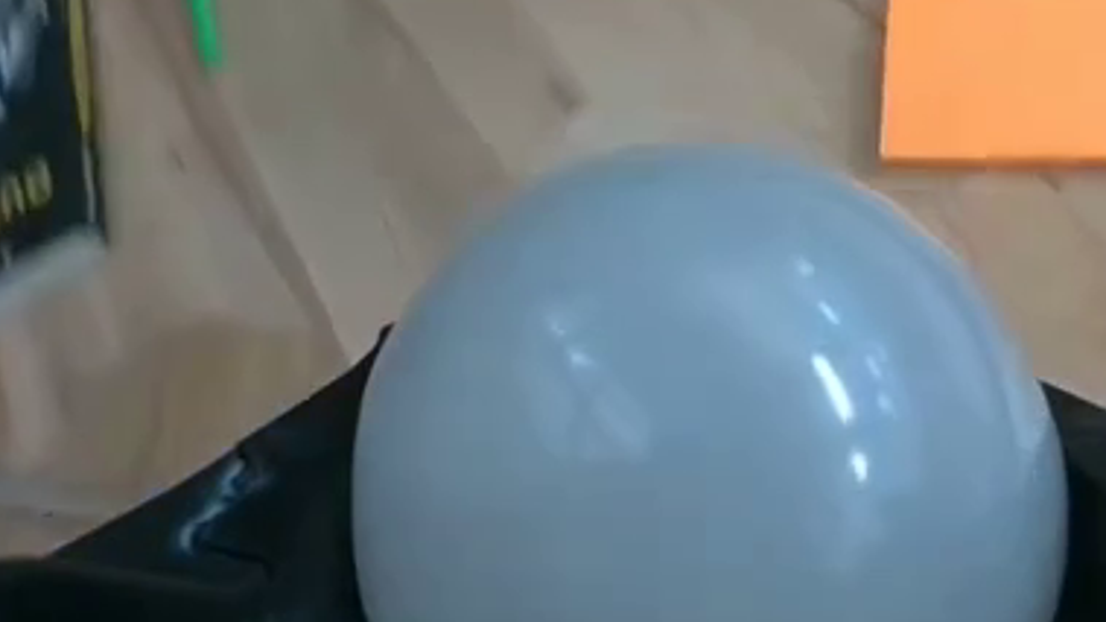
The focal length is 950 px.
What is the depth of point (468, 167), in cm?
36.2
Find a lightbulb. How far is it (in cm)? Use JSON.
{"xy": [710, 442], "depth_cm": 6.5}
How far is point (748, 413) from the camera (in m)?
0.065
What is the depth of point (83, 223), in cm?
41.2
